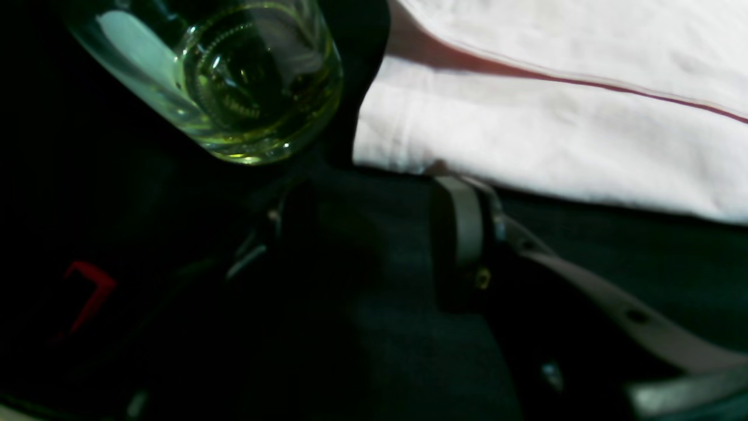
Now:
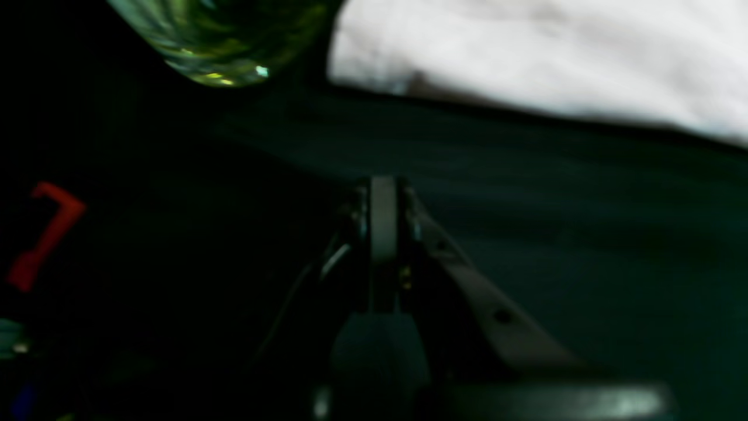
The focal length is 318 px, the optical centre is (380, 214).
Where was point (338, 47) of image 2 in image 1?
[359, 134]
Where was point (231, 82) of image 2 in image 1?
[258, 159]
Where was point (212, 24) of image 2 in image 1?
[239, 108]
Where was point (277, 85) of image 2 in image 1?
[300, 163]
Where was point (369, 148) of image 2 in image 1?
[390, 229]
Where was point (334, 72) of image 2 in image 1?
[356, 156]
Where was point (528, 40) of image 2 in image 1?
[544, 126]
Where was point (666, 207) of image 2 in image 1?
[692, 295]
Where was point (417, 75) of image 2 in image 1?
[438, 161]
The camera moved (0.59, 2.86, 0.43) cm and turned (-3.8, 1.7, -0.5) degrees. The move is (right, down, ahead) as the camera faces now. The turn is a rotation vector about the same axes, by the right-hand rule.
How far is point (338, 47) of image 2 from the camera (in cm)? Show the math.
Match in image 1: (359, 134)
Lens distortion: small
Without the rotation = (359, 134) rotated by (3.8, -1.7, 0.5) degrees = (350, 111)
Parallax in y = 111 - 47 = 64 px
Pixels from centre = 111 - 214 = -103 px
Depth = (focal length * move down - pixels from centre * move ahead) / parallax = (318 * 2.86 - (-103) * 0.43) / 64 = (909.48 - (-44.29)) / 64 = 953.77 / 64 = 14.9 cm
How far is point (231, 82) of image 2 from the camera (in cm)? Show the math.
Match in image 1: (258, 159)
Lens distortion: small
Without the rotation = (258, 159) rotated by (3.8, -1.7, 0.5) degrees = (246, 135)
Parallax in y = 135 - 82 = 53 px
Pixels from centre = 135 - 214 = -79 px
Depth = (focal length * move down - pixels from centre * move ahead) / parallax = (318 * 2.86 - (-79) * 0.43) / 53 = (909.48 - (-33.97)) / 53 = 943.45 / 53 = 17.8 cm
